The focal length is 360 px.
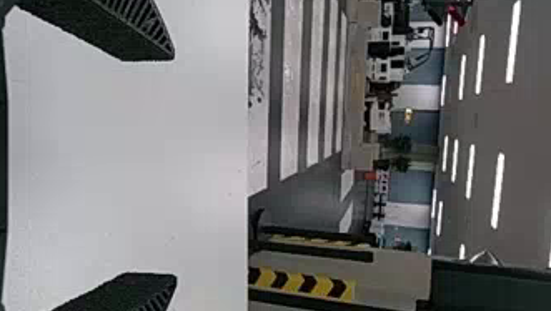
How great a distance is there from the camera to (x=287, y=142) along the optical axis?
11.002ft

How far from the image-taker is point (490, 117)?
652.3cm

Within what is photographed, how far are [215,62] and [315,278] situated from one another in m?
2.03

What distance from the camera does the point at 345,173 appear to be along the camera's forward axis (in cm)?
715.4

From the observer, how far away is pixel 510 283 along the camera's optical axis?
4.294 feet

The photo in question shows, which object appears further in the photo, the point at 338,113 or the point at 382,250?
the point at 338,113

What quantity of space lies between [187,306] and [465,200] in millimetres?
8896

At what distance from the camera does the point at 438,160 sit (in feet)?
34.86

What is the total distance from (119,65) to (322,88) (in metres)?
4.39

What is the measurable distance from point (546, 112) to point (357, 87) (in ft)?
11.69

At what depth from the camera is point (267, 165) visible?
9.455 ft

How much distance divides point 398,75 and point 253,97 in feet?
24.85

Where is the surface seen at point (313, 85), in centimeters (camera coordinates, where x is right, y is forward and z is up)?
(44.6, 414.3, 80.0)

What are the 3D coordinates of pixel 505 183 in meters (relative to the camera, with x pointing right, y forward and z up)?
(3.592, 5.307, -0.440)

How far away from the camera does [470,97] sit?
8337 millimetres

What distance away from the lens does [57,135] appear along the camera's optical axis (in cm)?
28.8

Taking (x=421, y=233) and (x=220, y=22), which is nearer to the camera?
(x=220, y=22)

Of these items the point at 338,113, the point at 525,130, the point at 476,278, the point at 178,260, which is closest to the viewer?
the point at 178,260

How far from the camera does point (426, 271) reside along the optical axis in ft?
7.99

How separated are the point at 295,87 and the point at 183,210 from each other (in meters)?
3.12

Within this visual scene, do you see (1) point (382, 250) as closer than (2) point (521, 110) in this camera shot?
Yes

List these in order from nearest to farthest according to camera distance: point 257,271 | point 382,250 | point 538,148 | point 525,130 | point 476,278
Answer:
point 476,278 → point 257,271 → point 382,250 → point 538,148 → point 525,130

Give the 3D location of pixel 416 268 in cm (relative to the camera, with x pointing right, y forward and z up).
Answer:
(101.4, 248.3, -81.3)
